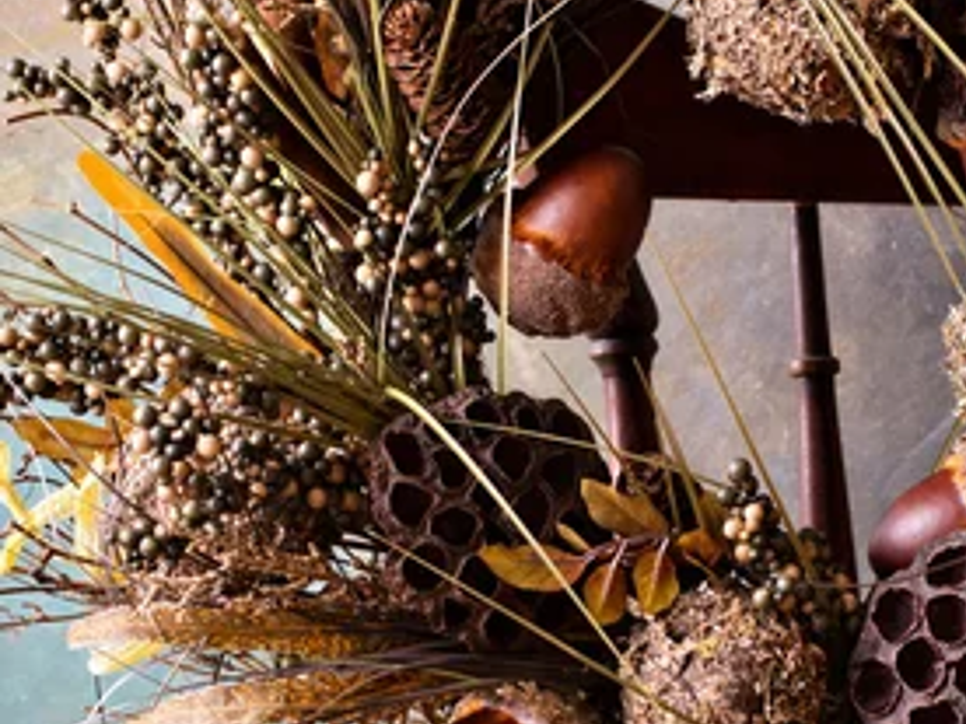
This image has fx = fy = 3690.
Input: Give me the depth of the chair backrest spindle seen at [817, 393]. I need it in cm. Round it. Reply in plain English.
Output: The chair backrest spindle seen at [817, 393] appears at a camera distance of 143cm.
